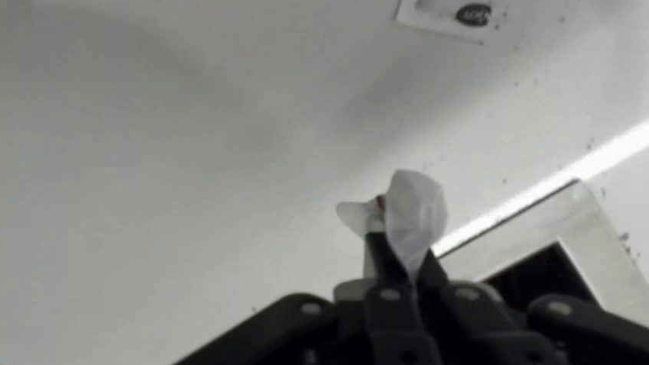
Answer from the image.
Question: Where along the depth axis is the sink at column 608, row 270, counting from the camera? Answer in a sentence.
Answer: I'd estimate 8.4 inches.

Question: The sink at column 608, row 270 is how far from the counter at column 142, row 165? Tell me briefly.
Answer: 7.0 inches

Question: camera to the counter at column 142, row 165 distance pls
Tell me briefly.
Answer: Roughly 8.2 inches from the viewpoint.

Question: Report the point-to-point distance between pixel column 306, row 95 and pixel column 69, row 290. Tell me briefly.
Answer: About 5.2 inches, straight-line.

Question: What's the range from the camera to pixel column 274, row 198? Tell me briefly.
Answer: Looks like 8.3 inches.

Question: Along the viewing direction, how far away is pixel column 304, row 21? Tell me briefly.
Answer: Depth: 7.4 inches.

